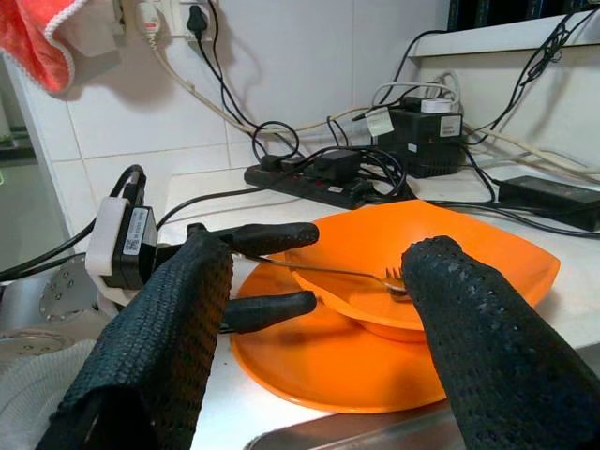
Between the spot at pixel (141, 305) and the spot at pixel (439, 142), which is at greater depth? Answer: In terms of distance to the camera, between the spot at pixel (141, 305) and the spot at pixel (439, 142) the larger belongs to the spot at pixel (439, 142).
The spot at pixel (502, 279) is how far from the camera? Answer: From the lens, the spot at pixel (502, 279) is about 7.3 cm away.
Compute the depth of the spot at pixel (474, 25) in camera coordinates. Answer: From the lens, the spot at pixel (474, 25) is about 69.4 cm away.
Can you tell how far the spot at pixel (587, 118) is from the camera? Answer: The spot at pixel (587, 118) is at a depth of 50.2 cm.
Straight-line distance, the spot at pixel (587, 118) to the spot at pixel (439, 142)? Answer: The distance of the spot at pixel (587, 118) from the spot at pixel (439, 142) is about 21.5 cm.
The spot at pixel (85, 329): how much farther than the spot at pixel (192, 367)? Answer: Along the viewing axis, the spot at pixel (85, 329) lies beyond the spot at pixel (192, 367) by 17.0 cm.
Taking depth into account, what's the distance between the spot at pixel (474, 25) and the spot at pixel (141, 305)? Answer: distance from the spot at pixel (474, 25) to the spot at pixel (141, 305) is roughly 81.3 cm
